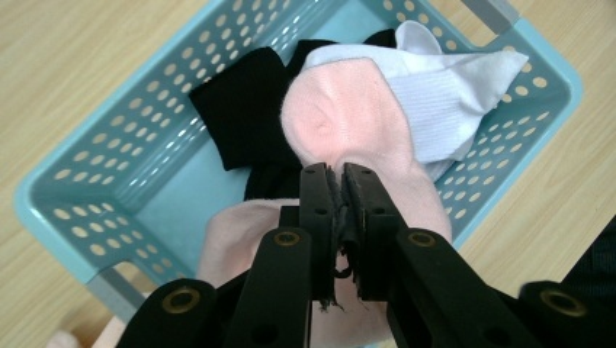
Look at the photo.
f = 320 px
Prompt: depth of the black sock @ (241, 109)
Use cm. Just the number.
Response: 23.4

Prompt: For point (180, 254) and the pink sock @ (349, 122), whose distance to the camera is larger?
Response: point (180, 254)

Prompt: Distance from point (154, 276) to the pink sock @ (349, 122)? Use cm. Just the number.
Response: 16.6

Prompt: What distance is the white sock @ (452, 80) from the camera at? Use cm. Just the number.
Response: 23.4

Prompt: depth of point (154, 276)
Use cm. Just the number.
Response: 20.9

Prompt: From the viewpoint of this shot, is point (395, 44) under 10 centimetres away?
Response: nope

